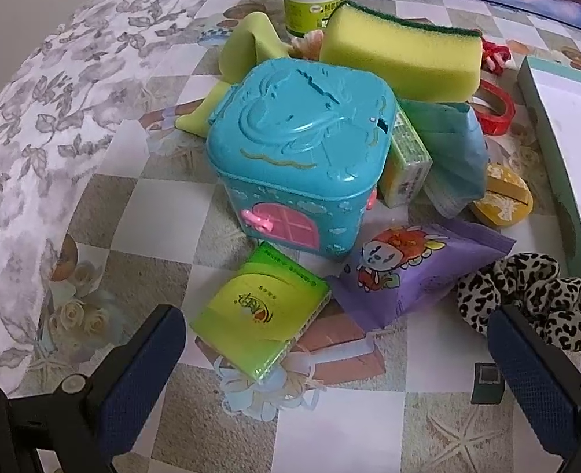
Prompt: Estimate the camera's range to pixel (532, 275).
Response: about 164 mm

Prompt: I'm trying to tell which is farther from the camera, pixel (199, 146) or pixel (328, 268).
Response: pixel (199, 146)

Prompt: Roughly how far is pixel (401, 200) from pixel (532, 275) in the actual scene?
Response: about 96 mm

